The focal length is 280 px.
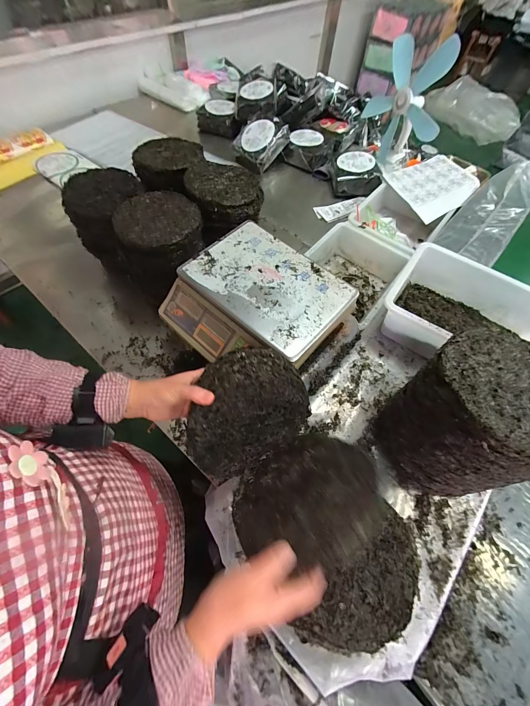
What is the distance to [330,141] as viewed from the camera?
52.73 inches

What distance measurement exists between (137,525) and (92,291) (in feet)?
2.497

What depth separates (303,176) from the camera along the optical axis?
1.349m

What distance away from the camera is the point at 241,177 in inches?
32.66

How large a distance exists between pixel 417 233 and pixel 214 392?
3.638 ft

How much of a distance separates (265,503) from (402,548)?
0.223 metres

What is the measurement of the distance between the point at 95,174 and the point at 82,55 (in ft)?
3.889

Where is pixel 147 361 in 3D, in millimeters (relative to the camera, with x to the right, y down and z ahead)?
(-325, 24, 781)

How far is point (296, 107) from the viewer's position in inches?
53.93

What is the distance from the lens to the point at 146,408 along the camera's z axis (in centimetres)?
42.1

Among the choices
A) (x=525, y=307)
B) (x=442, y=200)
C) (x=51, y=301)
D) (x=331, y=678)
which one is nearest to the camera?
(x=331, y=678)

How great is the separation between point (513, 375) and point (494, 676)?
499 millimetres

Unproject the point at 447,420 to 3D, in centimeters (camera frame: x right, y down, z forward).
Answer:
(24.9, 9.2, 38.7)

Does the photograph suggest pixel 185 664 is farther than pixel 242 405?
No

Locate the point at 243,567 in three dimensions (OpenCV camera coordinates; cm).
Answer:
(-2.3, 23.0, 30.5)

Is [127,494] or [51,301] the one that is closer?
[127,494]

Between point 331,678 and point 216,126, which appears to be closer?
point 331,678

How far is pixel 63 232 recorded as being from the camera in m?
1.090

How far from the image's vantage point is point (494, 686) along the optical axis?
1.493ft

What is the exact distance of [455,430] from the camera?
0.377 m

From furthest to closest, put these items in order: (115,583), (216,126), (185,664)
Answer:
(216,126), (115,583), (185,664)

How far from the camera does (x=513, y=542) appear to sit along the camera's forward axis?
558mm

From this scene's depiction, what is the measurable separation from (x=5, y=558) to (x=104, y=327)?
731 mm
